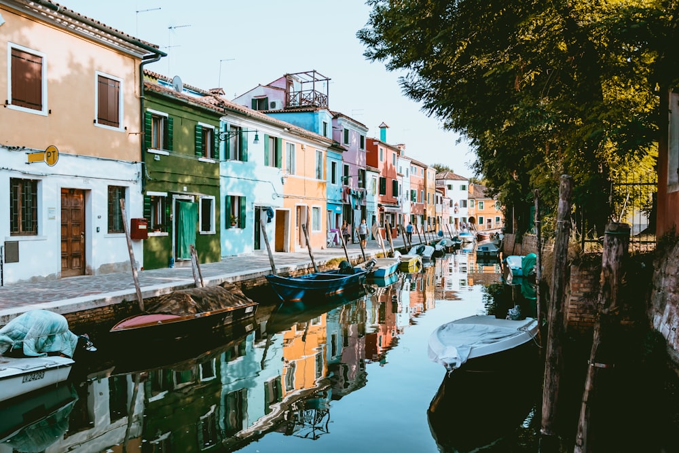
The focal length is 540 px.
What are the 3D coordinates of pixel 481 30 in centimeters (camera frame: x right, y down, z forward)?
(256, -353, 971)

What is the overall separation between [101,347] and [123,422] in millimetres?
3583

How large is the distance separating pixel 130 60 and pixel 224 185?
20.4 feet

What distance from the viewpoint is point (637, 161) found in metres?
10.9

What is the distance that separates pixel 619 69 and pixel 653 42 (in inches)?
71.1

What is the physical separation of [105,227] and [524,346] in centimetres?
1126

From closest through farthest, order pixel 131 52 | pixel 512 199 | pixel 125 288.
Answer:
1. pixel 125 288
2. pixel 131 52
3. pixel 512 199

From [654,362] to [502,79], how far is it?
603 cm

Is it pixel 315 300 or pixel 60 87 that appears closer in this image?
pixel 60 87

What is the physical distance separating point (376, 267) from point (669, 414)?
1612cm

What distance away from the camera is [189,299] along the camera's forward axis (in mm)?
11180

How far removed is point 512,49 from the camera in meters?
10.1

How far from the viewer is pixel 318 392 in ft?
27.4

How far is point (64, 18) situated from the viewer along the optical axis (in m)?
13.1

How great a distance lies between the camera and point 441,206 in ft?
224

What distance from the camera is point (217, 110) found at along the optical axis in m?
19.5

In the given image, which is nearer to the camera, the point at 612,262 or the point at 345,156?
the point at 612,262

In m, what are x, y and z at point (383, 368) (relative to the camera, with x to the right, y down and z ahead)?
(0.79, 2.56, 9.77)

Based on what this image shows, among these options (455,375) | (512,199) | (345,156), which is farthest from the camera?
(345,156)

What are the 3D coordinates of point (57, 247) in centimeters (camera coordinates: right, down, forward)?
(-686, 51, 1314)

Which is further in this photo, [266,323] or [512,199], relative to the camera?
[512,199]

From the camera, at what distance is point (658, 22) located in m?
7.34

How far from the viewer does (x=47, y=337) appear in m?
7.98
